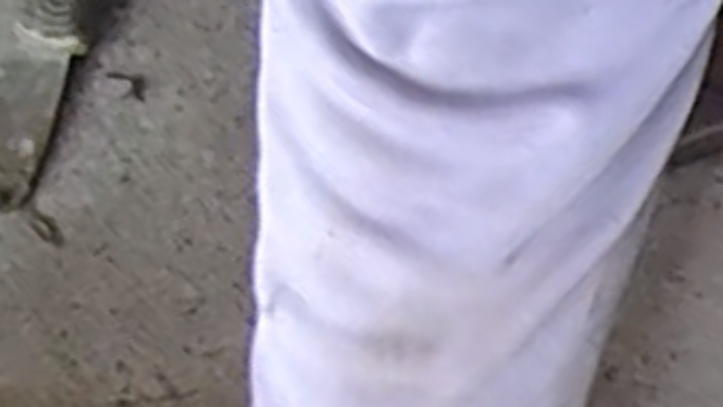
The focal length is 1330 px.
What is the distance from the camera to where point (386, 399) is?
0.300m

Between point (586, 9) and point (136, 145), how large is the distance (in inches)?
12.14

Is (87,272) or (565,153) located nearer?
(565,153)

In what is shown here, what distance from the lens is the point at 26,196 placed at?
0.543 m

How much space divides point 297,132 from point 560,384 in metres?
0.086

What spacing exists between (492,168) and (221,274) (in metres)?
0.255

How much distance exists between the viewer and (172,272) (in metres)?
0.527

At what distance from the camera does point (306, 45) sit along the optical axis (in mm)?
300

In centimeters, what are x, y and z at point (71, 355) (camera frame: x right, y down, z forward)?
(-11.1, 5.8, 50.9)

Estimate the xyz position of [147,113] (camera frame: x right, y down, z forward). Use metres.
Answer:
(-0.091, -0.038, 0.566)

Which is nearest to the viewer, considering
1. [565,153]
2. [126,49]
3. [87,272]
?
[565,153]

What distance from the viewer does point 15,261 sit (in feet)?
1.746

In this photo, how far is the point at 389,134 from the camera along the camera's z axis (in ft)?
0.947

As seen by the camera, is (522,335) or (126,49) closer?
(522,335)

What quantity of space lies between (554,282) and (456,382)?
1.24 inches

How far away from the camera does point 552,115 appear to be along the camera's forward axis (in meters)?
0.284

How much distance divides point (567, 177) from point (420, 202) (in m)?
0.032

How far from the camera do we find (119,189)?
54.7 cm

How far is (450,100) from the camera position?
287 millimetres

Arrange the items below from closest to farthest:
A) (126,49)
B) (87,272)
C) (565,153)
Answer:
(565,153) < (87,272) < (126,49)

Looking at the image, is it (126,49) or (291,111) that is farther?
(126,49)

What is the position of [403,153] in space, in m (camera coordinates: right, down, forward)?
(0.009, -0.011, 0.288)

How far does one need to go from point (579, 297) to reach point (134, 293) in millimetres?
257
